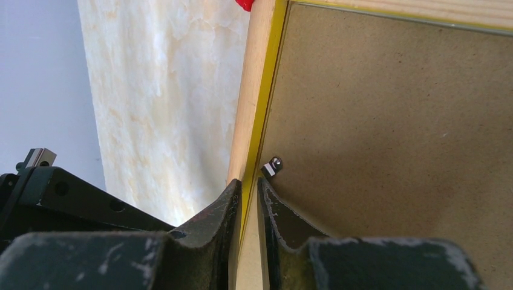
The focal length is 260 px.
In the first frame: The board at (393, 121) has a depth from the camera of 9 centimeters.
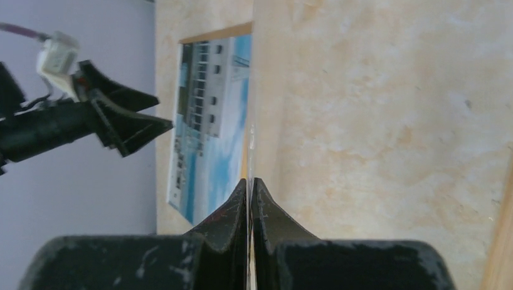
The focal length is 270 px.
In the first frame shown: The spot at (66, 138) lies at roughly 55 centimeters from the camera.
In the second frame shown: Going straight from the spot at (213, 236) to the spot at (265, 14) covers 42 centimeters.
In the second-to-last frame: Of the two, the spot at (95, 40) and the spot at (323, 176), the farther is the spot at (95, 40).
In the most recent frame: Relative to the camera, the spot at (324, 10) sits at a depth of 34 centimeters.
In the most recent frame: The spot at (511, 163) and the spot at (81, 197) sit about 84 centimeters from each other.
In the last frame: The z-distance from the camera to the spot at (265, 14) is 42 centimeters.
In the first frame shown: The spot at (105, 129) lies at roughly 48 centimeters from the camera.
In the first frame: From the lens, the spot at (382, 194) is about 10 centimeters away.
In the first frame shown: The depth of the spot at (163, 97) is 26 centimeters.
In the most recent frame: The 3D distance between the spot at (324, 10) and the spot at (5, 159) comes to 44 centimeters.
